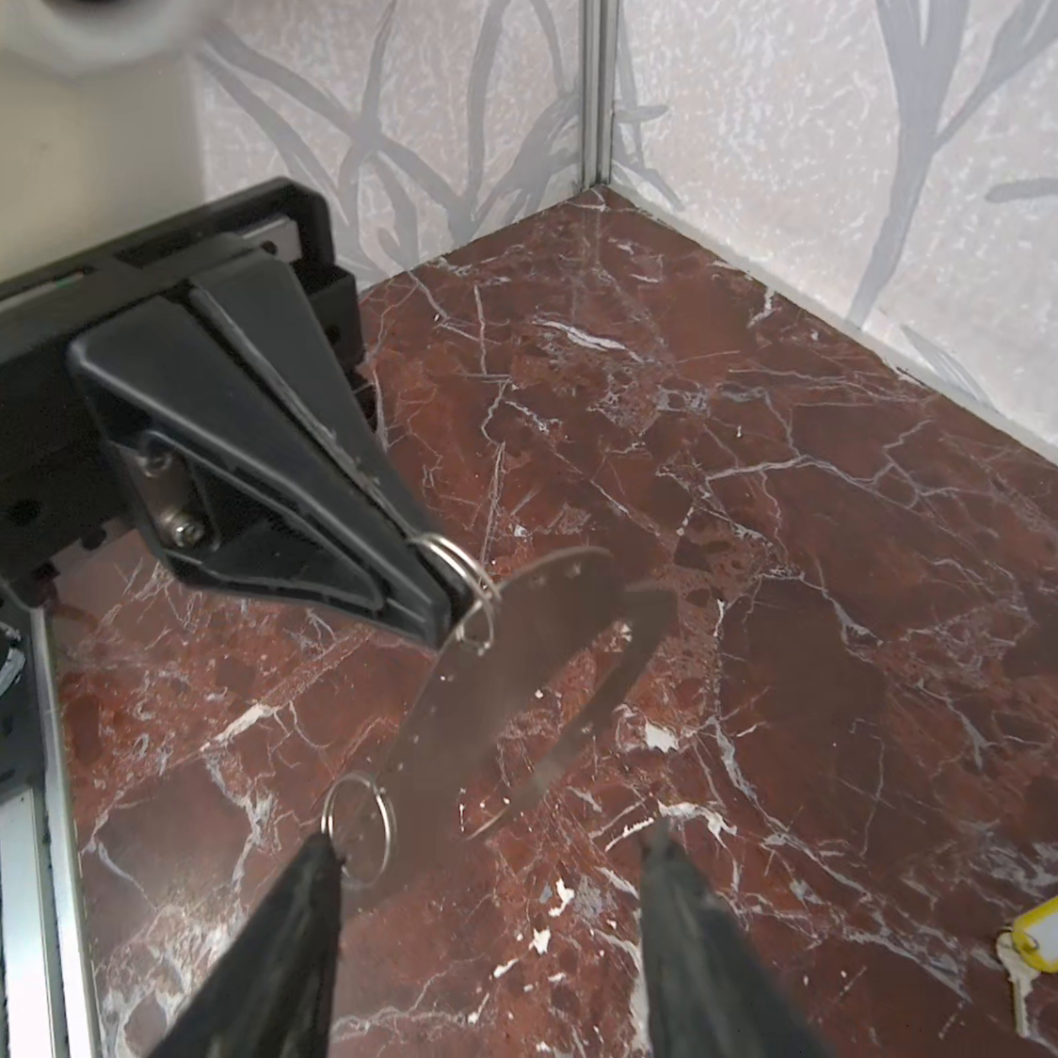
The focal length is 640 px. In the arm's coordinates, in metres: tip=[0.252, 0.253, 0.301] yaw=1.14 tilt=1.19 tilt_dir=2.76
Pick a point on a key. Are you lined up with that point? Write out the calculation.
Key: at (1022, 973)
Going straight down, the gripper lands at: (546, 1025)
Error right in the picture ≈ 0.230 m
Error up in the picture ≈ 0.014 m
Picture right, in the arm's axes = (cos(yaw), sin(yaw)) = (cos(1.14), sin(1.14)) = (0.418, 0.909)
Picture up, in the arm's axes = (-sin(yaw), cos(yaw)) = (-0.909, 0.418)
Move = error right · picture right + error up · picture up = 0.230 · (0.418, 0.909) + 0.014 · (-0.909, 0.418) = (0.083, 0.215) m
Goal = tip + move = (0.252, 0.253) + (0.083, 0.215) = (0.335, 0.468) m
Length of the move = √(0.083² + 0.215²) = 0.230 m
Lined up (within 0.02 m)? 0.230 ≥ 0.02, so no
